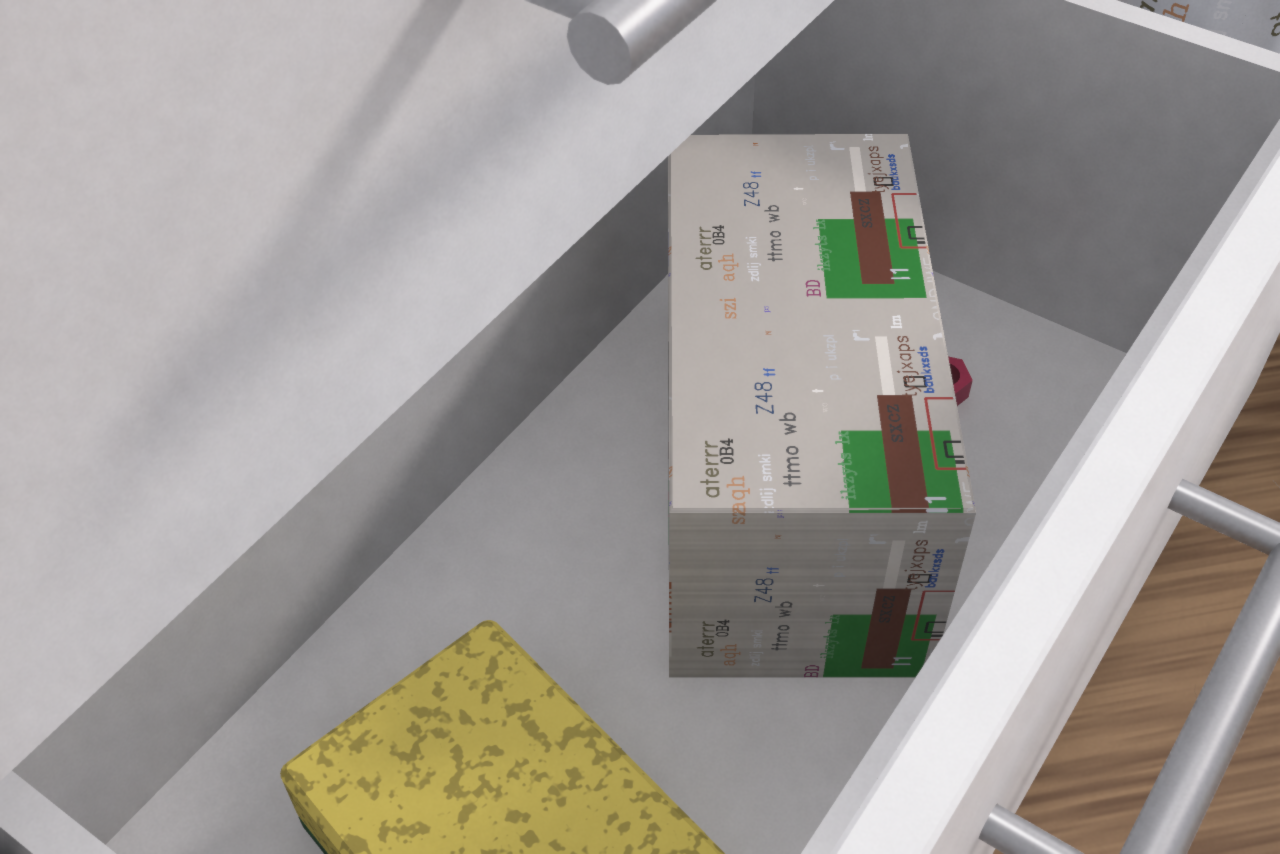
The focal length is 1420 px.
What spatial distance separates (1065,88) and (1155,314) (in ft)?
0.409

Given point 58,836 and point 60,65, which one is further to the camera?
point 58,836

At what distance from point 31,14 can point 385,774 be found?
0.748 ft

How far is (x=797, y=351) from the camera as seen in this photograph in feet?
1.201

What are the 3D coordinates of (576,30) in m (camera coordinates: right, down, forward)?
(-0.009, -0.054, 0.195)

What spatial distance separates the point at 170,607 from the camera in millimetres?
218

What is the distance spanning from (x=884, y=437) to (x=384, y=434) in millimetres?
136

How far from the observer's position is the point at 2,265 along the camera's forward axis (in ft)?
0.538

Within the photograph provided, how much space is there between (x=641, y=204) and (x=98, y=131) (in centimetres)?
29.8

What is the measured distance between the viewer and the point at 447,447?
420 mm

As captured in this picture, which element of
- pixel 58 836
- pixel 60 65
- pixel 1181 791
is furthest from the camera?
pixel 1181 791

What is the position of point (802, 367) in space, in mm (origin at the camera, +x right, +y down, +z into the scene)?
(41, -15, 362)

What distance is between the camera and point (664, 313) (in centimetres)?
48.3

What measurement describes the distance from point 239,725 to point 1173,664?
261mm

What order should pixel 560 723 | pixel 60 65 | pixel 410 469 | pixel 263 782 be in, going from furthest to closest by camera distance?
pixel 410 469
pixel 263 782
pixel 560 723
pixel 60 65

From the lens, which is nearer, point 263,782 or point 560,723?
point 560,723

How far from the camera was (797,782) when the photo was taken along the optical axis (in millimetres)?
370

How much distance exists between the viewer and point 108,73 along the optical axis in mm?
165

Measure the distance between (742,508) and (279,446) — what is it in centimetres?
13.7

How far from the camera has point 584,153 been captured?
0.865 ft

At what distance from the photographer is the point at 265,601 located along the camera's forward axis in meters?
0.374

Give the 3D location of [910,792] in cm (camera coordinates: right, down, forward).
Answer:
(4.1, 5.5, 21.4)
